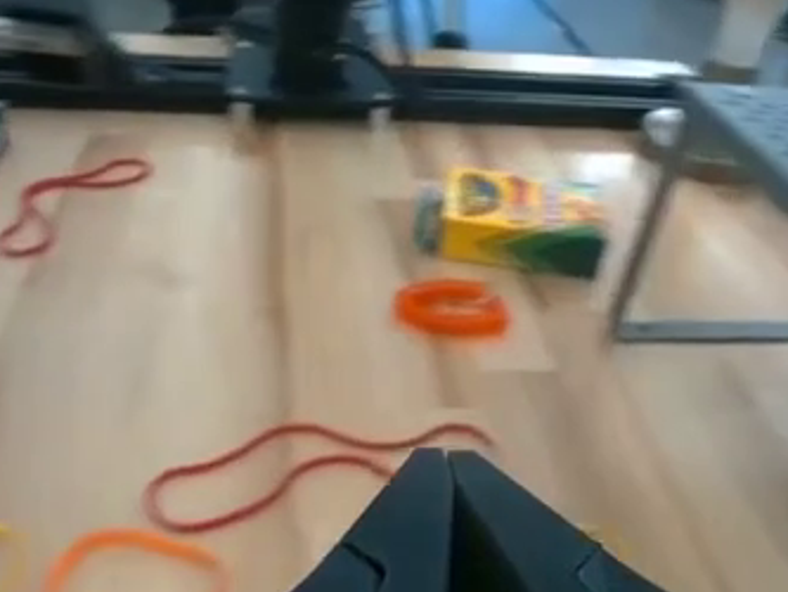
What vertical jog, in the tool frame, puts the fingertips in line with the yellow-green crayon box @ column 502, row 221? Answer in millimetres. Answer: 32 down
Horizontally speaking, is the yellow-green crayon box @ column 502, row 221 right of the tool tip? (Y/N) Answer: Y.
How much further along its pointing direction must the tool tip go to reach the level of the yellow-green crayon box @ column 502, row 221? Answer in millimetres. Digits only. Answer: 351
